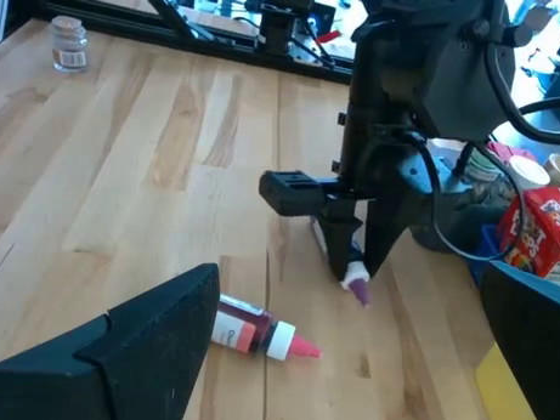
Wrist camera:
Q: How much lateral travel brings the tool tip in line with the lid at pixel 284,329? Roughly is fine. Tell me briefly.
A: About 4cm left, I think.
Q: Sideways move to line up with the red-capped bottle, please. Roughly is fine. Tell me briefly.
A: 6cm left.
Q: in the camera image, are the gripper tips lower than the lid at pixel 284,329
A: No.
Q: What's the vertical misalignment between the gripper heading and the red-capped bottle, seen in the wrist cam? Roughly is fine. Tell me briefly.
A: Target offset 12cm down.
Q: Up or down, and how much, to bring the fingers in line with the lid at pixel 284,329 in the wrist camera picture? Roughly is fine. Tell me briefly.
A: Just 13cm down.
